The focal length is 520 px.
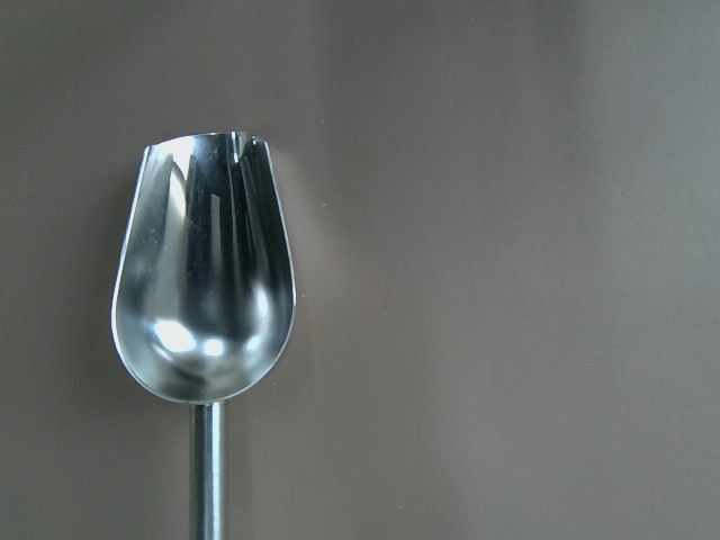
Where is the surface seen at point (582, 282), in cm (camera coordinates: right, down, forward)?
(12.0, 0.8, 28.3)

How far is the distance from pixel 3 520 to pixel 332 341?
0.241 meters

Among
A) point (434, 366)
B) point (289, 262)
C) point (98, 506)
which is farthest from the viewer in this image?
point (98, 506)

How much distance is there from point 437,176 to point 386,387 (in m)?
0.124

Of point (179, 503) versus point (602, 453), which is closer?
point (602, 453)

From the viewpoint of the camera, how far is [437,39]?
0.289m

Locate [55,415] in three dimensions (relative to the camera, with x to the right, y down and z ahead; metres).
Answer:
(-0.190, 0.092, 0.323)

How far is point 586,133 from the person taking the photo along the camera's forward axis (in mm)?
280

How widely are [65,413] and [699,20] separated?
426 mm

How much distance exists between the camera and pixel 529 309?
0.287 metres

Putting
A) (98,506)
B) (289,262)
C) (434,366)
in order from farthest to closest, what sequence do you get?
(98,506) > (434,366) > (289,262)

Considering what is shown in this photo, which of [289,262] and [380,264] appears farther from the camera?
[380,264]

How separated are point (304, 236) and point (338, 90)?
3.37 inches

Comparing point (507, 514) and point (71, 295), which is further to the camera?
point (71, 295)

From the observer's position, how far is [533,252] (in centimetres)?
28.6

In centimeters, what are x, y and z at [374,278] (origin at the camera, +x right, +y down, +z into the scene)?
(0.7, 0.6, 29.8)

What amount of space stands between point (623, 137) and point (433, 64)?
0.110 m

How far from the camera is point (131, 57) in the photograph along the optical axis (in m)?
0.312

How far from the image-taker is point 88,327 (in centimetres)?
31.9

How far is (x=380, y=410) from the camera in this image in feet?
0.987

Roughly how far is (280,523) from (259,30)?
0.289m

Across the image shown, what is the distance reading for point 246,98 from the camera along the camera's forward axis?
0.304 meters

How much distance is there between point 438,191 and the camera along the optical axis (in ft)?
0.957
